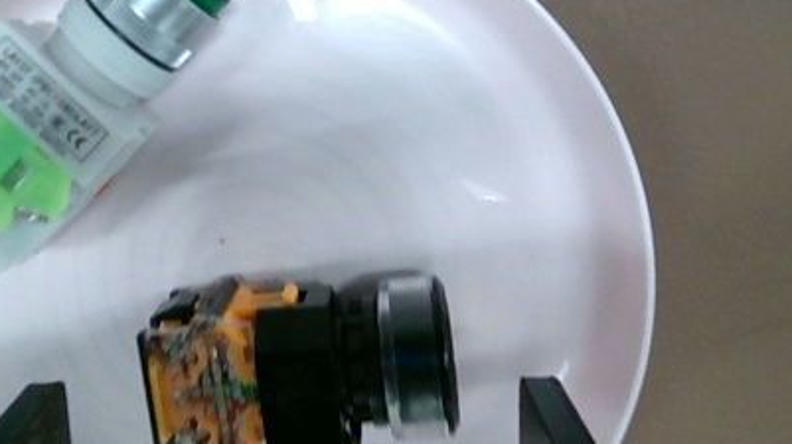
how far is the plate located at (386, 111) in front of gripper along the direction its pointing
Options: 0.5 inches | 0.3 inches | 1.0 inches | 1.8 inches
1.0 inches
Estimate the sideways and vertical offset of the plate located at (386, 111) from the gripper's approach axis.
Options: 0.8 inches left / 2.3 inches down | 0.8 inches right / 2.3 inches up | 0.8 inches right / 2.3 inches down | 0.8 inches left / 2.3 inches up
0.8 inches right / 2.3 inches up
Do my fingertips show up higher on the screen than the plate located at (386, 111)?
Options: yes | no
no
